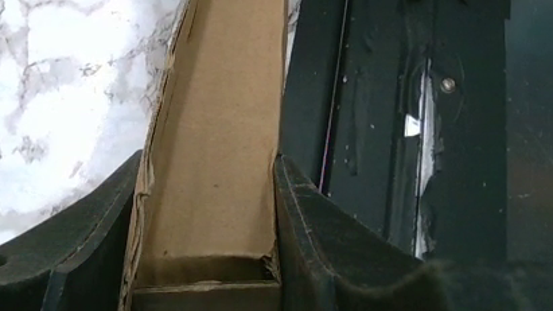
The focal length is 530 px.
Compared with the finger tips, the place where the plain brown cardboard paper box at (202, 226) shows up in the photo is lower.
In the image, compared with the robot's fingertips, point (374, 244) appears lower.
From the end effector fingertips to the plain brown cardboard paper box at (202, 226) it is 4 cm.
